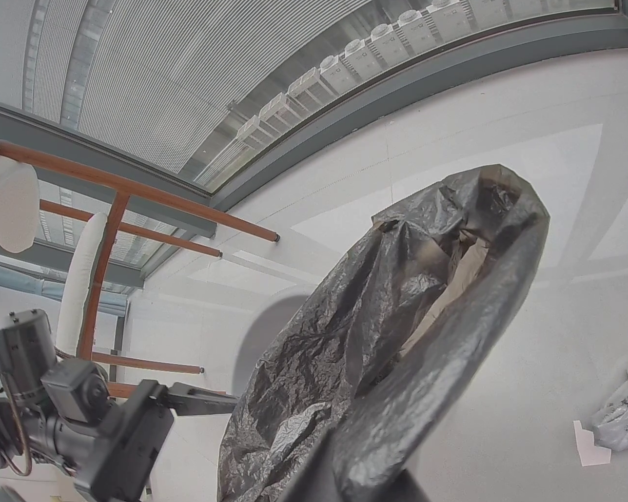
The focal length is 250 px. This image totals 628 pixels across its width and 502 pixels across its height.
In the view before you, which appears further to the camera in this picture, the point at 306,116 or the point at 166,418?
the point at 306,116

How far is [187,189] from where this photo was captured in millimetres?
1008

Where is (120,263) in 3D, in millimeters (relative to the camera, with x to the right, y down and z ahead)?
(-1556, 47, 1803)

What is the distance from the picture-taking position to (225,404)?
180 mm

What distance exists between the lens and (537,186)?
0.977 ft

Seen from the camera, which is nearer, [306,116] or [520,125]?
[520,125]

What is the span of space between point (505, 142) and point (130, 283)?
2.394 metres

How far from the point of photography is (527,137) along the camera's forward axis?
32.4 centimetres

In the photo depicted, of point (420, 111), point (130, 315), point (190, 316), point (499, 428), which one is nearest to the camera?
point (499, 428)

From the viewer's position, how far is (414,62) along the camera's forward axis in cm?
48.7

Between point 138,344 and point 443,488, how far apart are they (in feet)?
6.959

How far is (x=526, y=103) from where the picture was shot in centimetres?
33.8

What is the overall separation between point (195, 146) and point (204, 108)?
6.46 inches

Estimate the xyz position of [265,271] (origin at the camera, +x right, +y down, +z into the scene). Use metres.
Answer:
(-0.134, 0.055, 0.693)

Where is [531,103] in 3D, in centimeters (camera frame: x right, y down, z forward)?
(37.7, -29.1, 33.1)

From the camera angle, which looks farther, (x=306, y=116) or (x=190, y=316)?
(x=190, y=316)

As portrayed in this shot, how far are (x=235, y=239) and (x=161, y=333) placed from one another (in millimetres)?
839

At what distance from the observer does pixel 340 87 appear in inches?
22.60

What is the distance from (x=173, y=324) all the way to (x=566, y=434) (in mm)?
1404

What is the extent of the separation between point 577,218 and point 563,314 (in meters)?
0.143

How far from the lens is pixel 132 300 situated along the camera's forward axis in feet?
7.166

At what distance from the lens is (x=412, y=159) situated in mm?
475

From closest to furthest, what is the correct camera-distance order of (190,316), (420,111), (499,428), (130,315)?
(499,428) → (420,111) → (190,316) → (130,315)
